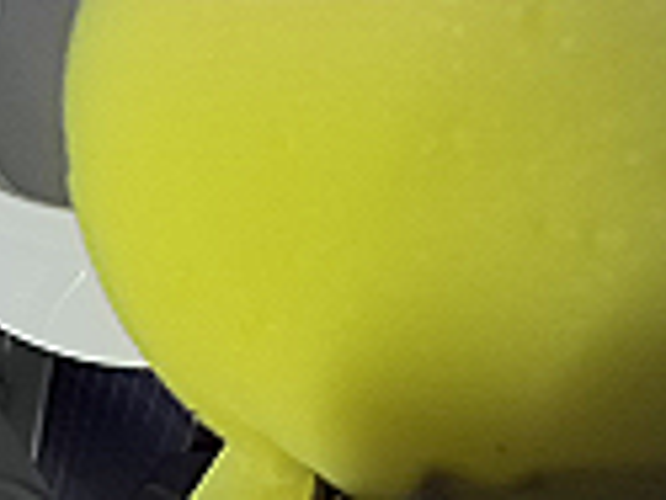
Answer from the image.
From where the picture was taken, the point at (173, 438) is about 880 mm away.
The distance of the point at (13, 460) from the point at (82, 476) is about 231 mm.
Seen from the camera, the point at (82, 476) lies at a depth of 1051 mm.
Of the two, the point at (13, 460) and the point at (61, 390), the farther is the point at (61, 390).
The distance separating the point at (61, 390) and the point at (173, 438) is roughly 353 mm.
